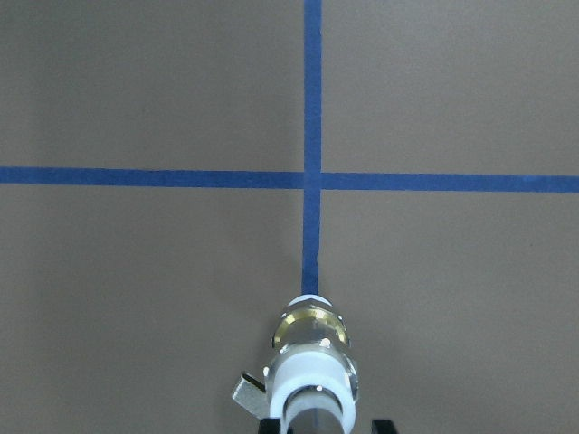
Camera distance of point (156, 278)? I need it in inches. 9.9
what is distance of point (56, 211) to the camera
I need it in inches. 9.8
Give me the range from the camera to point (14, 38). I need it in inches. 9.4
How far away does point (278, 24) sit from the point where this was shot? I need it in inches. 9.2
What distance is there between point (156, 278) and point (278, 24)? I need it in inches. 6.5
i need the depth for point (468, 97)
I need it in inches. 9.3
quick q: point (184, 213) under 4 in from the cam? nope
